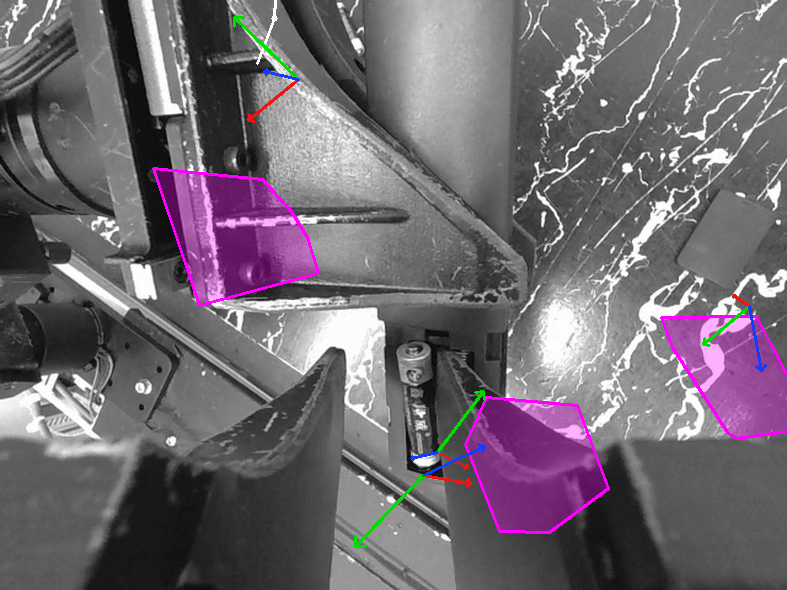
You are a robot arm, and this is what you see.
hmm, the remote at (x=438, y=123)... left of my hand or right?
right
